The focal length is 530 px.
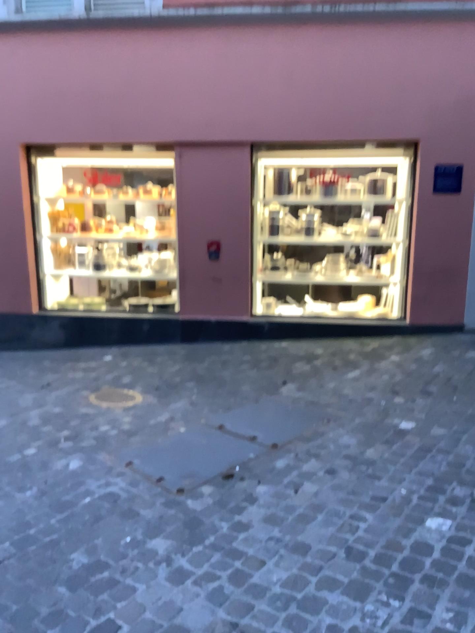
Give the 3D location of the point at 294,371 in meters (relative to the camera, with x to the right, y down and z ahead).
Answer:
(0.52, 0.56, 4.80)

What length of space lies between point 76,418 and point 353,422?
1970 mm

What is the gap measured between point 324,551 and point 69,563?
101 cm

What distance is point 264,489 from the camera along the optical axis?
263cm

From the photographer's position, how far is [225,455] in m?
3.09

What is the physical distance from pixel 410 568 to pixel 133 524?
46.4 inches

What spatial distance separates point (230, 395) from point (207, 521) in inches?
73.8

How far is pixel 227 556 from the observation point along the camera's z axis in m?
2.09

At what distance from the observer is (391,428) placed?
131 inches

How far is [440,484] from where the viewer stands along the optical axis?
255 centimetres

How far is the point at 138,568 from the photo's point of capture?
2049 millimetres

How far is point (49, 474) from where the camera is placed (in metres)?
2.93

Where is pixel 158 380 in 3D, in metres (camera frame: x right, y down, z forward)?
(-0.70, 0.64, 4.77)

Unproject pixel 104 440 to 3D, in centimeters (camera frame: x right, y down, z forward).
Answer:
(-85, 84, 340)

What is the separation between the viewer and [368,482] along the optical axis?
2.63 m

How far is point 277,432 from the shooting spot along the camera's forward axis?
3.38 m
